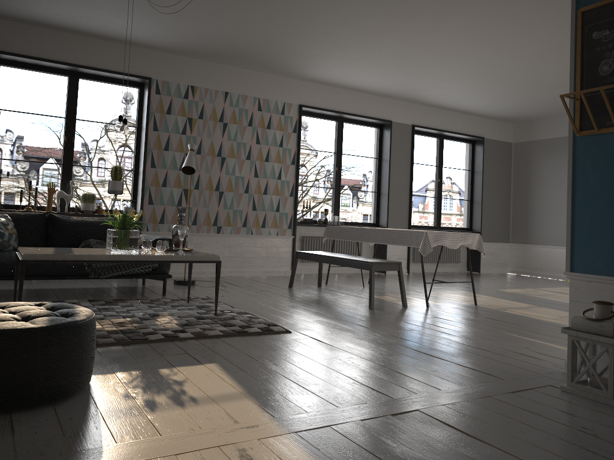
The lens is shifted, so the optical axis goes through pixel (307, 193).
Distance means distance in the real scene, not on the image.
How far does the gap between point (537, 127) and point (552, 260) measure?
101 inches

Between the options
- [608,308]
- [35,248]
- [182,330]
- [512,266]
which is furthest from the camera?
[512,266]

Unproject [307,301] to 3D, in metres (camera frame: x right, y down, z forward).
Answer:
(0.01, 1.12, 5.48)

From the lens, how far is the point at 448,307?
218 inches

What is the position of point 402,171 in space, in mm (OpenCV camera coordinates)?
(1652, -386, 9220)

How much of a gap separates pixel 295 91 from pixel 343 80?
2.49ft

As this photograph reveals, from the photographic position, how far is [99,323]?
385 cm

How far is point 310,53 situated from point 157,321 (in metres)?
4.17

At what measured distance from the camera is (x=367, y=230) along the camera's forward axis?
627 cm

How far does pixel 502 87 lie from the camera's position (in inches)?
316

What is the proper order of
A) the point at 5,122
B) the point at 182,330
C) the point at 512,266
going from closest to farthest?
1. the point at 182,330
2. the point at 512,266
3. the point at 5,122

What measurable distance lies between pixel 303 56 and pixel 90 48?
2690 mm

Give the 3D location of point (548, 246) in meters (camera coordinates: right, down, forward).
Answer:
(4.49, 0.98, 9.87)

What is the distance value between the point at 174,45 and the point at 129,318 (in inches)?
158

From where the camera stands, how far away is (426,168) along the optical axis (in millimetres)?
51172

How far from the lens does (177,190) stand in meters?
7.18

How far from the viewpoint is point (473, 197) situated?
1035 centimetres

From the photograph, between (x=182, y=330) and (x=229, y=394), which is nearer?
(x=229, y=394)

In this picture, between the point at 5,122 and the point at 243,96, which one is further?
the point at 5,122

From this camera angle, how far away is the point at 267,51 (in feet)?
22.5

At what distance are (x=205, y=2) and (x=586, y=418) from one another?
15.8 feet

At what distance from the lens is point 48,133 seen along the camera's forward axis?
1352 inches
